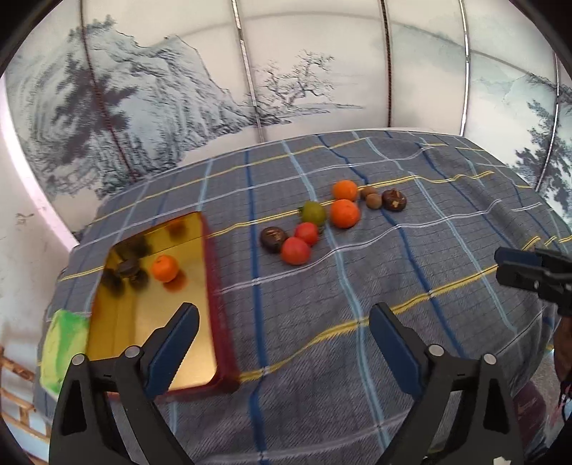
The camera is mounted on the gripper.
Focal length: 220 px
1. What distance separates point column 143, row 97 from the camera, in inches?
The camera is 18.6 inches from point column 143, row 97.
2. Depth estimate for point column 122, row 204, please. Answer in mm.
It's roughly 489 millimetres from the lens.
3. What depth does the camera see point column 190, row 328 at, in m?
0.092 metres or so.
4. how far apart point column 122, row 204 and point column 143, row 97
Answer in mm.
Close to 355 millimetres.
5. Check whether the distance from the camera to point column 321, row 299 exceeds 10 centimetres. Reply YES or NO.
YES
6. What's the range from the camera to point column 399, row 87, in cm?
Close to 58.8 centimetres.
